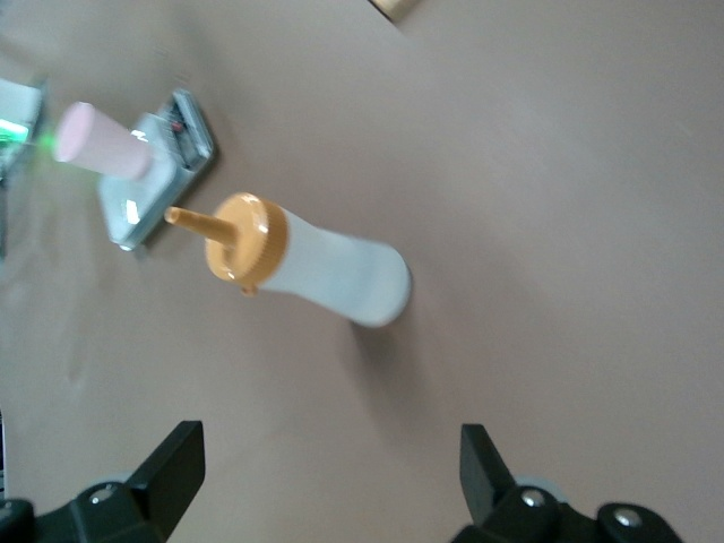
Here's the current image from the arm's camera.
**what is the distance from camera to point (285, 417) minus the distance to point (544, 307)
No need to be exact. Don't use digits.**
Ten centimetres

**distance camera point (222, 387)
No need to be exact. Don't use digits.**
Forty-six centimetres

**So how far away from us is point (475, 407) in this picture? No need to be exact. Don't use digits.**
Thirty-one centimetres

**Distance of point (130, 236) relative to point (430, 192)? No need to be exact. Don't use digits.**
Forty-two centimetres

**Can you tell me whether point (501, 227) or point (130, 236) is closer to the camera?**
Point (501, 227)

